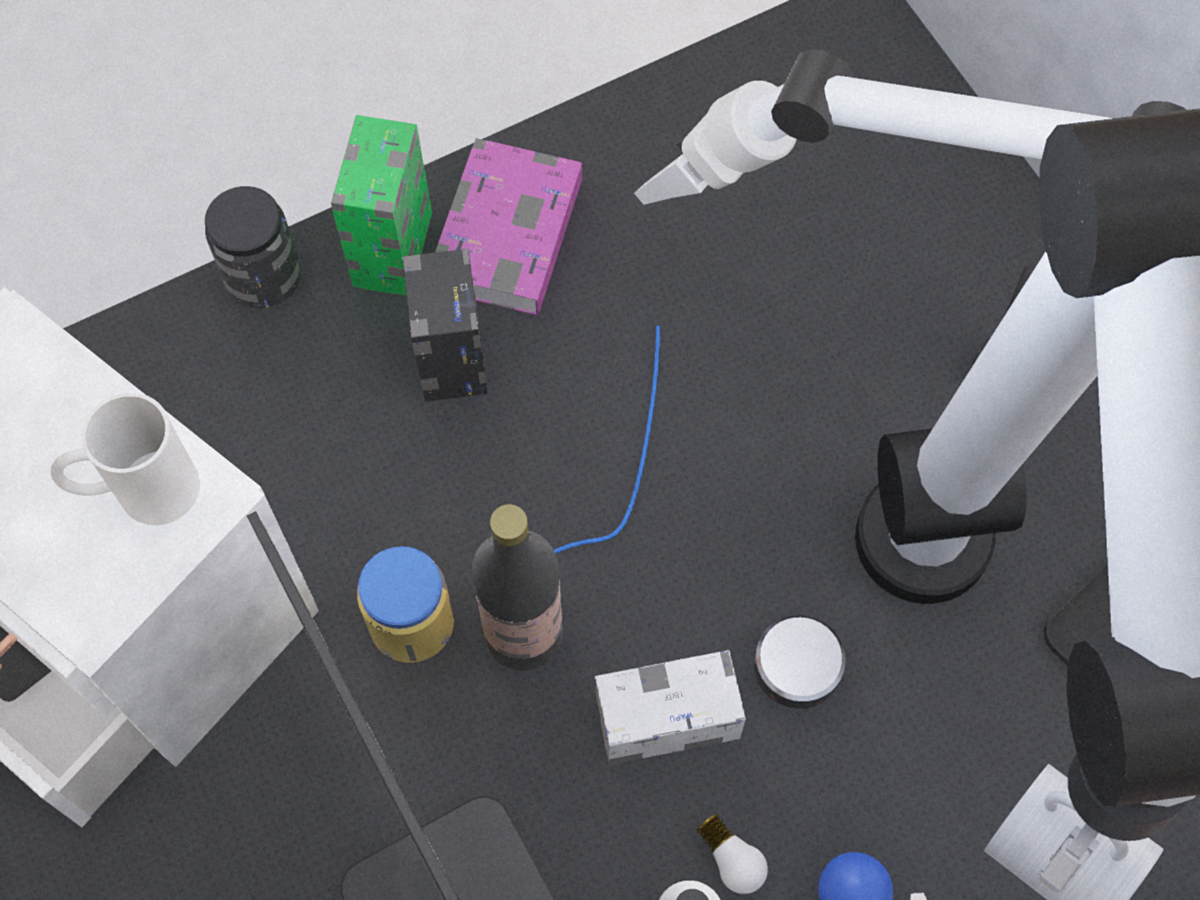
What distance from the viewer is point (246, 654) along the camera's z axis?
1.622m

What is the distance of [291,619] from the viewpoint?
1663 mm

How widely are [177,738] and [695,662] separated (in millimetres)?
483

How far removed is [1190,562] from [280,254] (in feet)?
3.417

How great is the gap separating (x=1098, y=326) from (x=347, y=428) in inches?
36.81

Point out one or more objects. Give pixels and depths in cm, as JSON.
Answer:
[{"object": "can", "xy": [799, 661], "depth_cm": 165.4}]

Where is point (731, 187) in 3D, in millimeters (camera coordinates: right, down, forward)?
(144, -286, 1904)

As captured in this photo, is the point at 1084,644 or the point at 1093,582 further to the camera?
the point at 1093,582

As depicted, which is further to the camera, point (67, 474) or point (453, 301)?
point (453, 301)

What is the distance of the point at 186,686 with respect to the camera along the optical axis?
1.548 metres

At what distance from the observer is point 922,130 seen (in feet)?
4.840

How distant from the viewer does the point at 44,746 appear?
5.378 ft

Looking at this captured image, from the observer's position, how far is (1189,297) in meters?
0.998

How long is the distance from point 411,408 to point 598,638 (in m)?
0.313

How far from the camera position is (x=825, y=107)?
1504mm

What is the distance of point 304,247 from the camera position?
6.150 ft

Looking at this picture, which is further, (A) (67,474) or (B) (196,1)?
(B) (196,1)

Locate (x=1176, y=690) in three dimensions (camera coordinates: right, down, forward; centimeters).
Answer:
(33.8, 14.1, 102.4)
